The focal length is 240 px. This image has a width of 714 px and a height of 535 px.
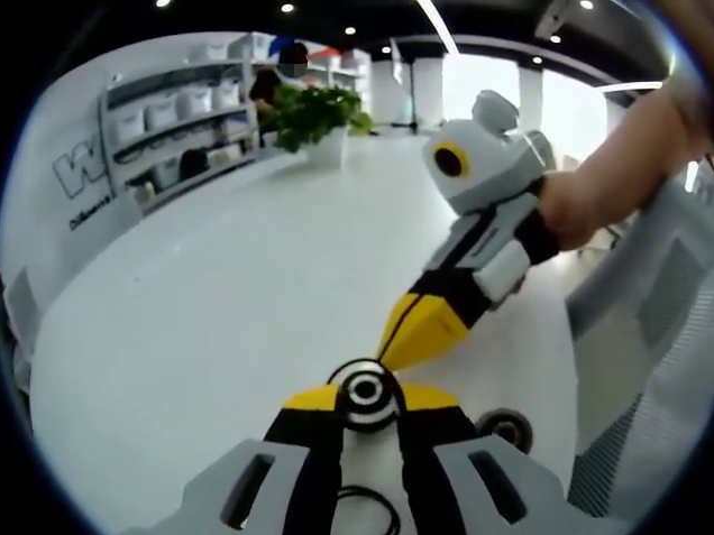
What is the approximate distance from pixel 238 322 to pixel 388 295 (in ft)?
0.484

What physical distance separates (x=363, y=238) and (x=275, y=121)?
0.591 metres

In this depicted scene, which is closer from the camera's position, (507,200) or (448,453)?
(448,453)

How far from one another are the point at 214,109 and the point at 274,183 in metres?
1.847

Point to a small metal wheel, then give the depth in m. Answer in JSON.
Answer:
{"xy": [367, 388], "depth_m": 0.123}

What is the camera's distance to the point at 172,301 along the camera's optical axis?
241 mm

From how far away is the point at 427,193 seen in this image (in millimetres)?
449

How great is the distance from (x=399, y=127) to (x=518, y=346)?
2016 mm

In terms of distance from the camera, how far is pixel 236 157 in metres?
2.098

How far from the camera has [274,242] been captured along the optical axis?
329 mm

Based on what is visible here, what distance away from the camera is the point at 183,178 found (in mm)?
1598

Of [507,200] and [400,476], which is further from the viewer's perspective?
[507,200]

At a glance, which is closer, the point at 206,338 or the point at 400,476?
the point at 400,476

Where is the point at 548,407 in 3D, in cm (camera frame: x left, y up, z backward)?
(-13.6, -9.9, -10.7)

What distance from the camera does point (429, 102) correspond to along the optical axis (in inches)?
155.12

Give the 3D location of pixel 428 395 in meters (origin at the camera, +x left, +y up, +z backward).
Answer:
(-0.030, -0.054, -0.087)

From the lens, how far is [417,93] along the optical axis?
3945mm

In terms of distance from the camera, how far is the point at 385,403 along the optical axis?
11.7cm
